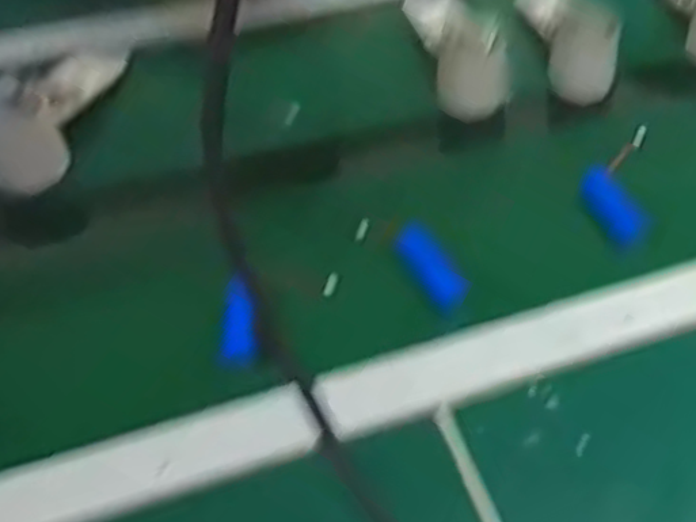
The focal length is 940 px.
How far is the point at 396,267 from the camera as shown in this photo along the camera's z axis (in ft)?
2.112

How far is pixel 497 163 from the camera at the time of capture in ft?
2.379

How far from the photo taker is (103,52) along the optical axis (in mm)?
770

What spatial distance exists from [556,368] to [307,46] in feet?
1.525

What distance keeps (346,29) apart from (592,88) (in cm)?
28.4

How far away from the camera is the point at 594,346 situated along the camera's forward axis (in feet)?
1.768

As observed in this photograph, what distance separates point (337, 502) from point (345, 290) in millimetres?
167

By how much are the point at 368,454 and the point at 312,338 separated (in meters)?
0.128

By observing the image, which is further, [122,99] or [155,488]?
[122,99]

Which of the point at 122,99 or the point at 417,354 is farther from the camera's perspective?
the point at 122,99

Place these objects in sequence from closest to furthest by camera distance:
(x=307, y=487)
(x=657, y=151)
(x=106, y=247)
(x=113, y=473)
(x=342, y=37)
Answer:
(x=307, y=487)
(x=113, y=473)
(x=657, y=151)
(x=106, y=247)
(x=342, y=37)

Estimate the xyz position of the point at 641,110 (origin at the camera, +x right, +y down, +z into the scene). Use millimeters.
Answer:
(231, -120, 718)

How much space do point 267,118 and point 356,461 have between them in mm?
475

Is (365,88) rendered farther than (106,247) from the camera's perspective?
Yes

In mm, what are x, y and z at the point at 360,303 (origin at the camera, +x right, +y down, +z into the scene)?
(10, 27, 622)

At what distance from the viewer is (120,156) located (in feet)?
2.442

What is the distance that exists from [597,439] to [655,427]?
0.120 feet

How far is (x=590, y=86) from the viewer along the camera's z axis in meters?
0.720

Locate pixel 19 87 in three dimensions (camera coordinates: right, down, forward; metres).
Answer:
(-0.225, -0.123, 0.722)

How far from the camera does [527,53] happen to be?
0.719 metres

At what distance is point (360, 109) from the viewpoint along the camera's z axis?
943 mm

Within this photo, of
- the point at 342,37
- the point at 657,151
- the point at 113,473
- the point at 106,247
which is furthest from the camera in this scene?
the point at 342,37

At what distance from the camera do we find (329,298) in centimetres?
60.5
